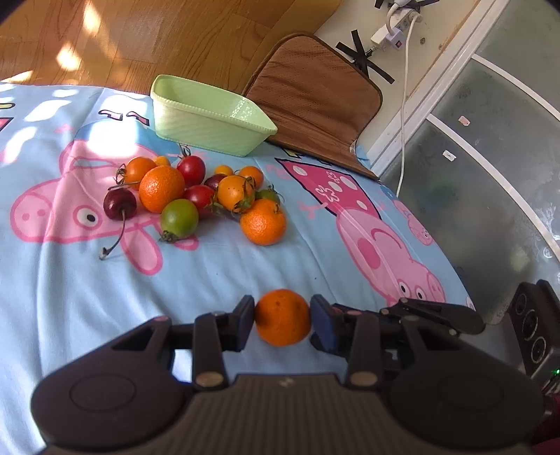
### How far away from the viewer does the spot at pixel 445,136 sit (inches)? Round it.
About 24 in.

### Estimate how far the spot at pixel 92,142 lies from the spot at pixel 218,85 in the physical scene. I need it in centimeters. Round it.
Somewhere around 34 cm.

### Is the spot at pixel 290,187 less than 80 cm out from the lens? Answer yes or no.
yes

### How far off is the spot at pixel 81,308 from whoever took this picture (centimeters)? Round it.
The spot at pixel 81,308 sits about 11 cm away.

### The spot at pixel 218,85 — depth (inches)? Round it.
That's 18 in.

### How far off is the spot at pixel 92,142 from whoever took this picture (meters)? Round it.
The spot at pixel 92,142 sits about 0.20 m away.

